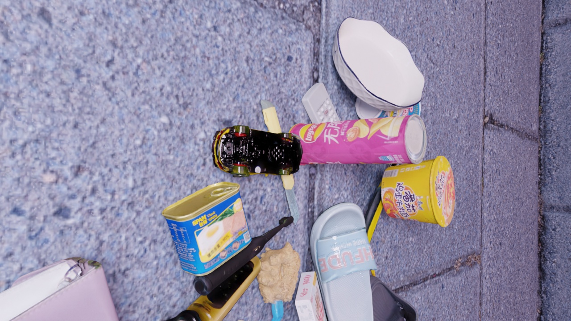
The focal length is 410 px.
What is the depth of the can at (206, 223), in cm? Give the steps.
Edges: (197, 190), (223, 263)
Physical size across the line of sight ≈ 9.9 cm
Apparent size = √((223 − 197)² + (263 − 190)²) = 77 px
Distance = focal length × physical size / apparent size = 410 × 9.9 / 77 = 52.7 cm
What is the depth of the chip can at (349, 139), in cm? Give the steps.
Edges: (301, 148), (426, 138)
Physical size across the line of sight ≈ 19.1 cm
Apparent size = √((426 − 301)² + (148 − 138)²) = 125 px
Distance = focal length × physical size / apparent size = 410 × 19.1 / 125 = 62.6 cm
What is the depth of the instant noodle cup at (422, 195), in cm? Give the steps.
Edges: (380, 191), (454, 191)
Physical size across the line of sight ≈ 14.9 cm
Apparent size = 454 − 380 = 74 px
Distance = focal length × physical size / apparent size = 410 × 14.9 / 74 = 82.6 cm
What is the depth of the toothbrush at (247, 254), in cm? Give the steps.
Edges: (196, 292), (290, 216)
Physical size across the line of sight ≈ 17.1 cm
Apparent size = √((290 − 196)² + (292 − 216)²) = 121 px
Distance = focal length × physical size / apparent size = 410 × 17.1 / 121 = 57.9 cm
